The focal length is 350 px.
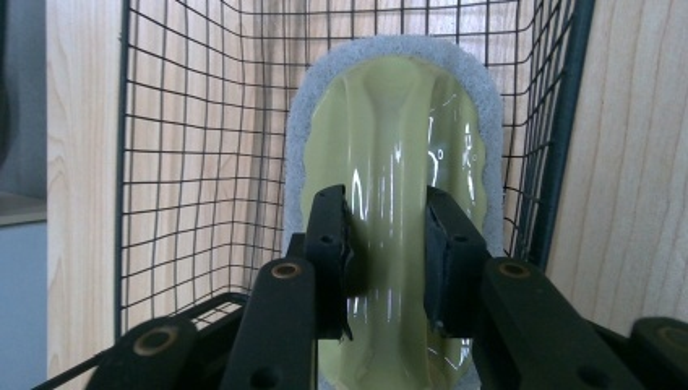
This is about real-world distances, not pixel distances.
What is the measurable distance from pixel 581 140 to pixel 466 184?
7.2 cm

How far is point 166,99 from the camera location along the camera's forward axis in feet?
0.744

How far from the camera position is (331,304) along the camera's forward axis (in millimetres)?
78

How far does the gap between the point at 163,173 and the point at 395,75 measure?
191 mm

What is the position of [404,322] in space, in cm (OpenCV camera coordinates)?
(1.5, 3.1, 8.7)

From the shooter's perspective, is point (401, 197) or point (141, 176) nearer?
point (401, 197)

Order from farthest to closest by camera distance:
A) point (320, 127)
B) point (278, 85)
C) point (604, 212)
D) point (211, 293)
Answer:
point (211, 293) → point (278, 85) → point (604, 212) → point (320, 127)

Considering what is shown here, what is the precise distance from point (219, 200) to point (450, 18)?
0.527 ft

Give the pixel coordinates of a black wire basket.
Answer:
[203, 122]

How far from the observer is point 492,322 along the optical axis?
65mm

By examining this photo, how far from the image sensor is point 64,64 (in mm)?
265

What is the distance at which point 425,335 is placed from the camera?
8.8cm

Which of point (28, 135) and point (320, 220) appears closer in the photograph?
point (320, 220)

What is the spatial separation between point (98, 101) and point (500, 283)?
292 millimetres

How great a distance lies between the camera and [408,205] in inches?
3.55

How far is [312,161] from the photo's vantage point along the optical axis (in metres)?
0.125

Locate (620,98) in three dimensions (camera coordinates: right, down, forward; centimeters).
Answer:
(11.0, -3.8, 13.8)

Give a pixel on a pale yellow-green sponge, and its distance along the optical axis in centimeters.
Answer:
(390, 155), 9.2 centimeters

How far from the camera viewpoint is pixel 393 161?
92 millimetres
